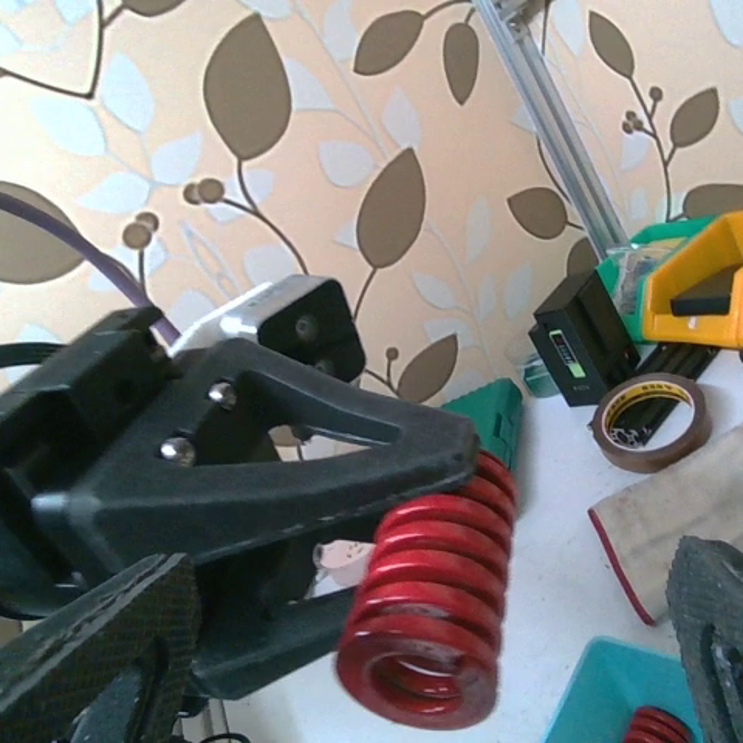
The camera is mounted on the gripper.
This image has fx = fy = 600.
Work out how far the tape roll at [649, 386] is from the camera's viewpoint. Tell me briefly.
It's 557 millimetres away.

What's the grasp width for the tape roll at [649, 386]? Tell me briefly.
Roughly 99 millimetres.

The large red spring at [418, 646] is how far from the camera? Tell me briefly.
The camera is 103 millimetres from the large red spring at [418, 646].

